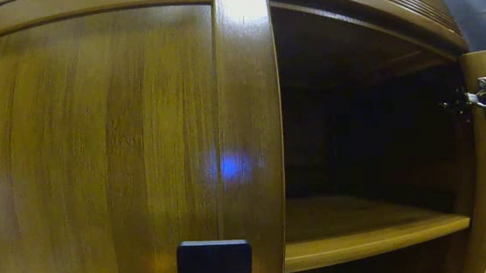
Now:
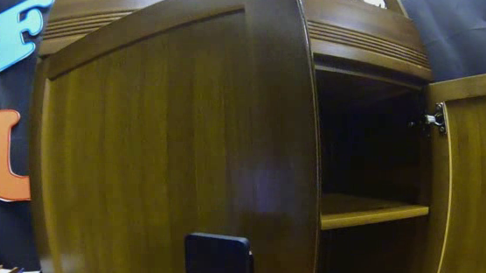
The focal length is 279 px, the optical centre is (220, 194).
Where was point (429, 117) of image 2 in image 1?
[470, 96]
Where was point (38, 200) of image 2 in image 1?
out of view
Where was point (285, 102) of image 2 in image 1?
moved
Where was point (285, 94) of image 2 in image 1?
moved
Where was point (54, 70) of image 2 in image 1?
out of view
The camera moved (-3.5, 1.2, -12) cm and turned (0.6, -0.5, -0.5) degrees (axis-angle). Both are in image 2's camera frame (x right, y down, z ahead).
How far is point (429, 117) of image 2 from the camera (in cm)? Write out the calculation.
In image 1: (470, 96)
Lens distortion: too large to triangulate
Depth by eye: about 30.6 cm
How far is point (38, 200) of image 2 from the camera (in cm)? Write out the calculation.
In image 1: out of view, so can't triangulate
Depth by eye: about 23.1 cm
